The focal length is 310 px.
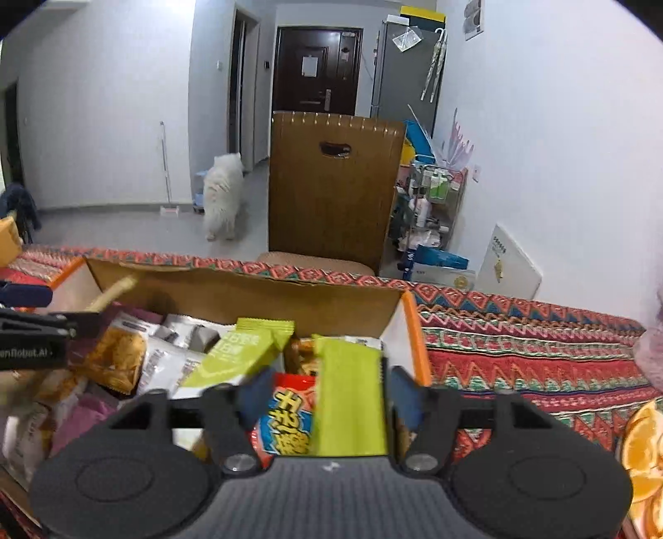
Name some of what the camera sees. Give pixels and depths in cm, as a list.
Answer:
- white dog [223,194]: 178.4 cm
- dark door [316,69]: 338.3 cm

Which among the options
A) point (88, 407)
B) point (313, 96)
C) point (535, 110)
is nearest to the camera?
point (88, 407)

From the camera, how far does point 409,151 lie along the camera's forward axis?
6.658 ft

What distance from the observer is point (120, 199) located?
237.6cm

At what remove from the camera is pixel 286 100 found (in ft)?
12.089

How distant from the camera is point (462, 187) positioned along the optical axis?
154.8 cm

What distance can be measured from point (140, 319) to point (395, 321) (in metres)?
0.216

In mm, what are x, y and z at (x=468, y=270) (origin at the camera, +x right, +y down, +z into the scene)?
(624, -135, 1325)

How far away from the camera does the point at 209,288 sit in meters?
0.251

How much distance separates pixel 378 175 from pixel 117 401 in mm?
840

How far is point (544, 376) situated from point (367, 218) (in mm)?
722

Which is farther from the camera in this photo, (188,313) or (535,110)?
(535,110)

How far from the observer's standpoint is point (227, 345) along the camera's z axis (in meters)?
0.208

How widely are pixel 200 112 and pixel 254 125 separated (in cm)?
150.6

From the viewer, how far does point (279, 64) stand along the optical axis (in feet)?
10.975

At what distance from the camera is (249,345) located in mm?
207

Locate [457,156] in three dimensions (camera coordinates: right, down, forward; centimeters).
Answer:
(76.7, -89.0, 165.8)

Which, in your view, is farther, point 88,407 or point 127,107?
point 127,107
